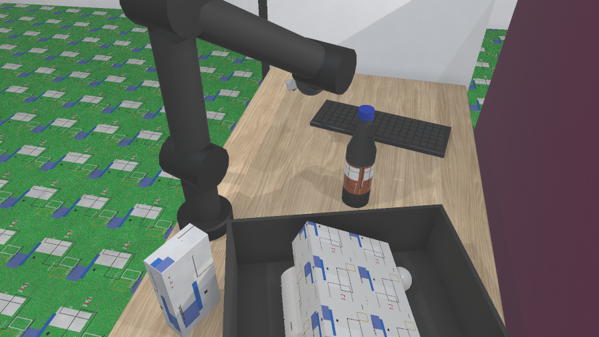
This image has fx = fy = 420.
Query: When you look at this photo, can you tell me which of the two, the spot at column 495, row 273 or the keyboard at column 386, row 128, is positioned farther away from the camera that took it?
Result: The keyboard at column 386, row 128
Query: Please tell me whether the bottle at column 360, row 160 or the box at column 184, row 279 is farther from the camera.
Result: The bottle
Query: Distance, the keyboard at column 386, row 128 to the box at column 184, row 279?
Result: About 69 centimetres
